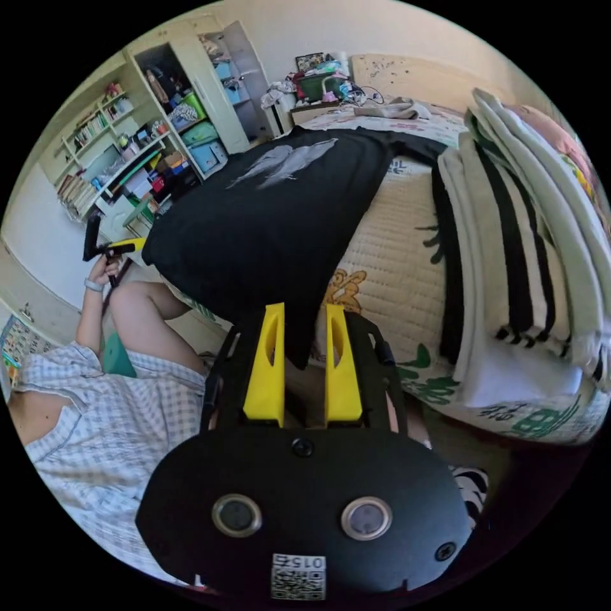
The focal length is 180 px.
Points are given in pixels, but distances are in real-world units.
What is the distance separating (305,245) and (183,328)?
46.28 inches

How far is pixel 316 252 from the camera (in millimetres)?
272

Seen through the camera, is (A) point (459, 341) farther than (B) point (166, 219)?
No

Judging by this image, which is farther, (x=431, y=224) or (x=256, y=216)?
(x=256, y=216)

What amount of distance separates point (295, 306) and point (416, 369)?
0.676ft

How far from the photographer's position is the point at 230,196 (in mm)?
418

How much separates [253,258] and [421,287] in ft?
0.916

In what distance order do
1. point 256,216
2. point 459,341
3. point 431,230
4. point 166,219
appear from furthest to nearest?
point 166,219, point 256,216, point 431,230, point 459,341

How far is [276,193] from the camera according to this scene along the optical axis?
1.184ft

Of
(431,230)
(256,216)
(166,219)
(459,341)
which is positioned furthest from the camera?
(166,219)

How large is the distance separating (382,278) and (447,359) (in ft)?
0.460

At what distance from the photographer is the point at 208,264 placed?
0.363 meters

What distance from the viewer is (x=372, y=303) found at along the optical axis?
0.755 ft

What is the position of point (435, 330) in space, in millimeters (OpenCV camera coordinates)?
(166, 26, 192)

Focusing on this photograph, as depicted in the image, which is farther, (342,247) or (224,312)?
(224,312)

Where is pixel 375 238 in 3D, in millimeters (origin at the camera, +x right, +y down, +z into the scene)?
(107, -107, 247)

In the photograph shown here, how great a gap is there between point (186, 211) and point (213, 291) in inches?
12.38

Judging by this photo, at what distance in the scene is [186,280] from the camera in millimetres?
404

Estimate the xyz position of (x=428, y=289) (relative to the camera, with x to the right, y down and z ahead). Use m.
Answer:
(0.160, -0.026, 0.200)

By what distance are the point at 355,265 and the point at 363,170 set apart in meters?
0.278

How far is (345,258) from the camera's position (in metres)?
0.253

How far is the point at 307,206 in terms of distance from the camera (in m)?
0.314

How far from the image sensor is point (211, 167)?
2.093m
